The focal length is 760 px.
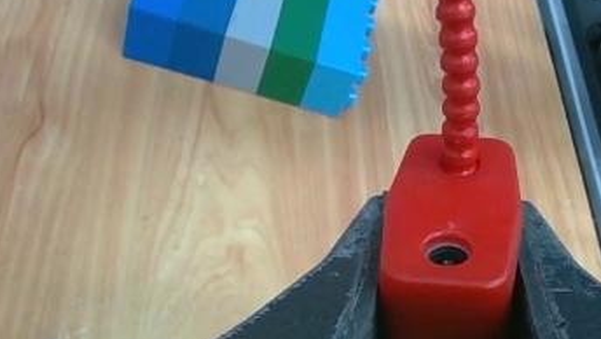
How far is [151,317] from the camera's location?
11.06 inches

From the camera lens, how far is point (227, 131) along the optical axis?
332mm

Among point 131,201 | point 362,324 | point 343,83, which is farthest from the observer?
point 343,83

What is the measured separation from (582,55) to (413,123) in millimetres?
132

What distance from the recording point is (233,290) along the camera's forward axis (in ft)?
0.962

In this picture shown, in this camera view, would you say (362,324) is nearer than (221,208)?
Yes

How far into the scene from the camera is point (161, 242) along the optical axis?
0.298 metres

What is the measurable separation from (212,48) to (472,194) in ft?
0.776

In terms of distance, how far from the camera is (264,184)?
0.322 m

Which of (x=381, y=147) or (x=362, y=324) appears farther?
(x=381, y=147)

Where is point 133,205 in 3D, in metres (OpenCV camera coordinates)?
(-0.060, 0.013, 0.303)

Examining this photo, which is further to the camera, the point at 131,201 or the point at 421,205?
the point at 131,201

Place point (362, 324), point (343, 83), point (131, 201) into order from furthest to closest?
point (343, 83) → point (131, 201) → point (362, 324)

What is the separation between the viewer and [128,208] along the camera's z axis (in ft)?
0.992

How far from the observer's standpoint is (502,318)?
0.096 m

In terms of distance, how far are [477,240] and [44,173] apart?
0.769 feet

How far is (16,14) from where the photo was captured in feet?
1.115

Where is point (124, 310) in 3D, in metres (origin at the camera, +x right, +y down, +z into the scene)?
(-0.058, 0.048, 0.280)

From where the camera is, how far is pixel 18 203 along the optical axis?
0.294 m

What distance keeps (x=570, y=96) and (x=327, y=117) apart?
148mm

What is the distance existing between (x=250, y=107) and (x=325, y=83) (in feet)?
0.114

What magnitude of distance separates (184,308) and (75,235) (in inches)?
1.83

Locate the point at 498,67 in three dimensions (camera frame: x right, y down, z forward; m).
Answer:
(0.108, -0.056, 0.399)
